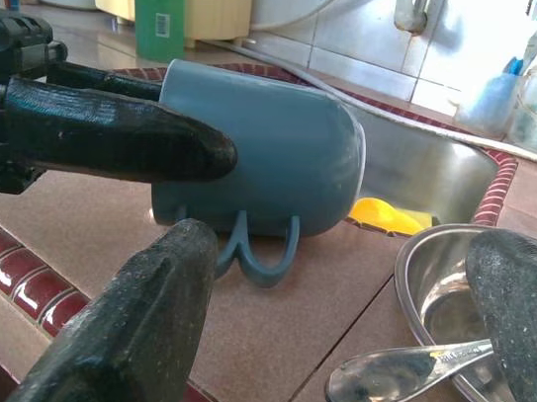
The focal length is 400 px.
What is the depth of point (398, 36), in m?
0.593
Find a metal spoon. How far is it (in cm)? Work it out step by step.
Position in the image: (399, 372)
Edges: (404, 348), (414, 397)
Size in pixels = √((414 − 404)² + (397 − 348)²) = 50 px
Real size ≈ 1.3 cm
Distance = focal length × real size ÷ size in pixels = 400 × 1.3 ÷ 50 = 10.4 cm
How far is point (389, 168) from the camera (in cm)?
57.2
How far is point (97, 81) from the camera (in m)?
0.168
